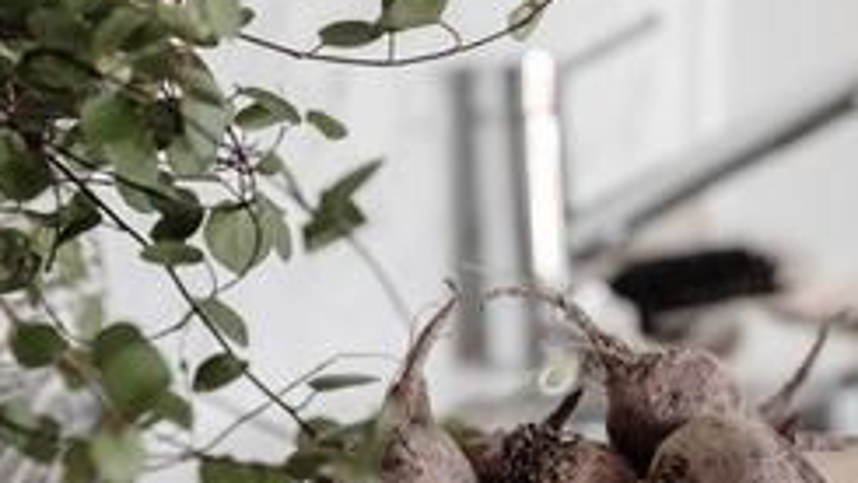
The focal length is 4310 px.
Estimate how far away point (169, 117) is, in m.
1.346
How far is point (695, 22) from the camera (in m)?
3.059
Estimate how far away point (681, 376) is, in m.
1.651
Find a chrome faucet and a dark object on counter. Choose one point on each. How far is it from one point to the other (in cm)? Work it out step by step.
Chrome faucet: at (541, 197), depth ≈ 250.4 cm
Dark object on counter: at (695, 281), depth ≈ 238.0 cm
Difference across the image ≈ 9.9 cm
Depth difference = 250.4 − 238.0 = 12.4 cm
Total distance = √(difference across the image² + depth difference²) = √(9.9² + 12.4²) = 15.9 cm
